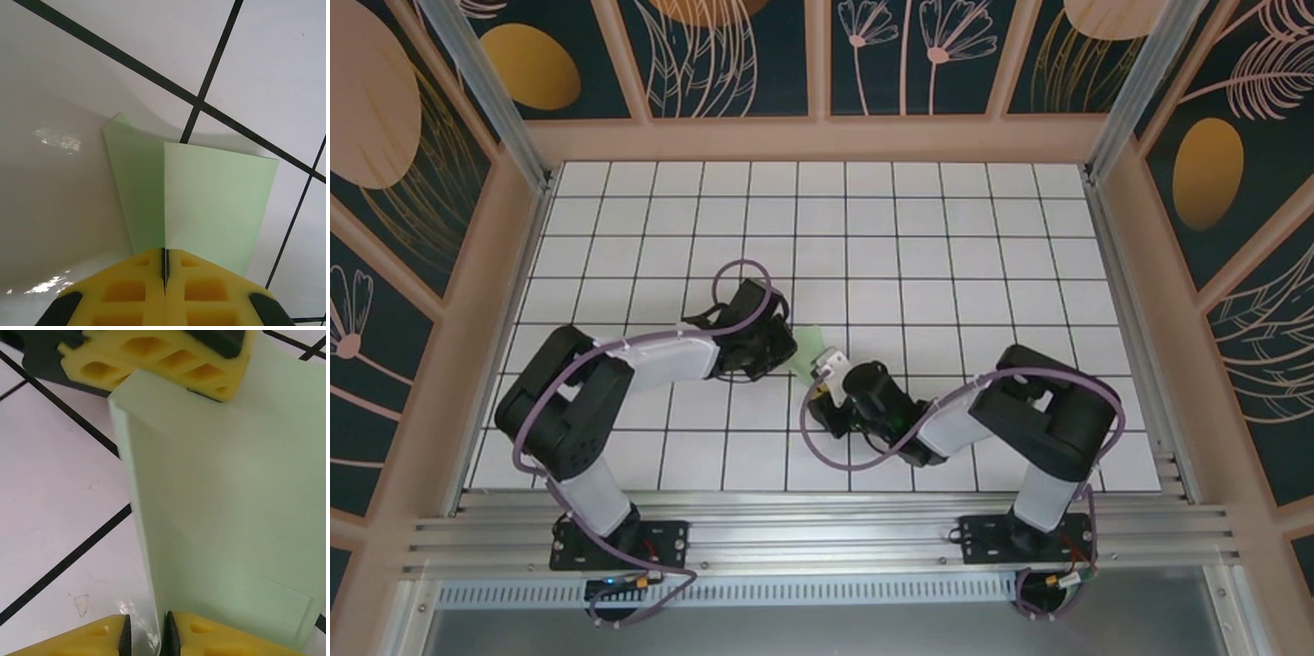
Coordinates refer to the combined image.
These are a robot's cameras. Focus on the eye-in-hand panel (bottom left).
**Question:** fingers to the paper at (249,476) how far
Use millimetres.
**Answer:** 66 millimetres

